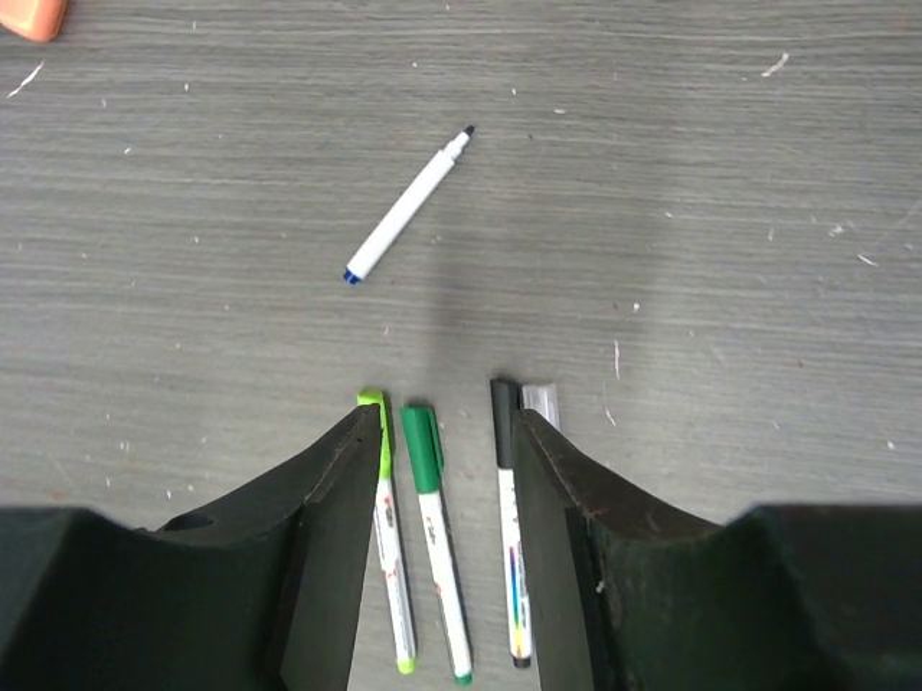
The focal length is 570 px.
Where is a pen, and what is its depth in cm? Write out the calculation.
Pixel: (440, 166)
Edges: (348, 281), (470, 126)
Size in pixels = sqrt((470 - 348)^2 + (281 - 126)^2) = 197 px
Actual size ≈ 8.6 cm
Distance = focal length * actual size / size in pixels = 570 * 8.6 / 197 = 24.9 cm
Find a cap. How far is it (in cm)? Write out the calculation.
Pixel: (421, 428)
Edges: (416, 407), (432, 492)
Size in pixels = sqrt((432 - 416)^2 + (492 - 407)^2) = 86 px
Actual size ≈ 4.0 cm
Distance = focal length * actual size / size in pixels = 570 * 4.0 / 86 = 26.5 cm
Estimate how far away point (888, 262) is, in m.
0.234
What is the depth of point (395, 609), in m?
0.275
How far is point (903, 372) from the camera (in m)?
0.239
